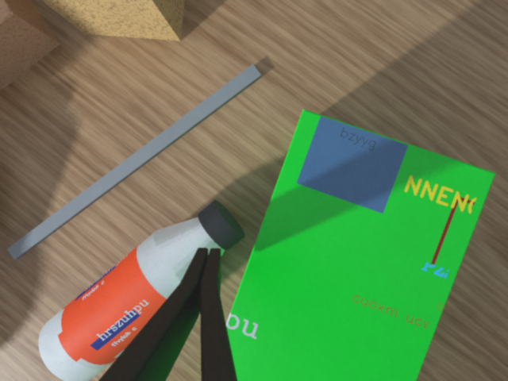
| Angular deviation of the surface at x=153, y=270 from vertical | 80° |
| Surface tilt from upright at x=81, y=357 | 69° |
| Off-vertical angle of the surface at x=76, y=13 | 0° |
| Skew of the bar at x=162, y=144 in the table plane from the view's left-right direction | 36° |
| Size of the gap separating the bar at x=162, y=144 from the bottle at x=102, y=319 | 48 mm |
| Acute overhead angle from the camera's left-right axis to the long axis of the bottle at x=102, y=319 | 39° |
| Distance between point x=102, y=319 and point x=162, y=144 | 115 mm |
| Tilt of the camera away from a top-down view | 5° |
